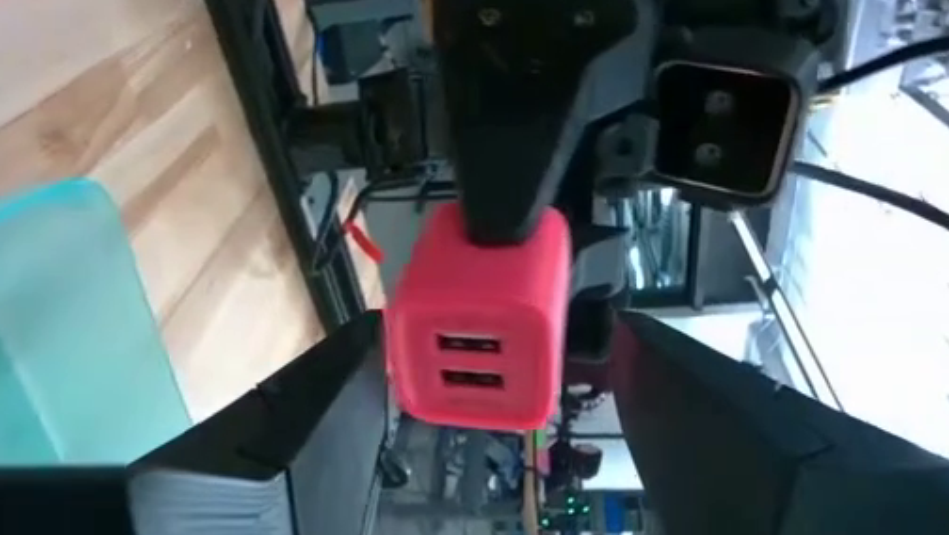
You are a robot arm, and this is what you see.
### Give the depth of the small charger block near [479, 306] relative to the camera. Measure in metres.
0.111 metres.

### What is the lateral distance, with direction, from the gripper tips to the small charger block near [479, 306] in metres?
About 0.006 metres left, I think.

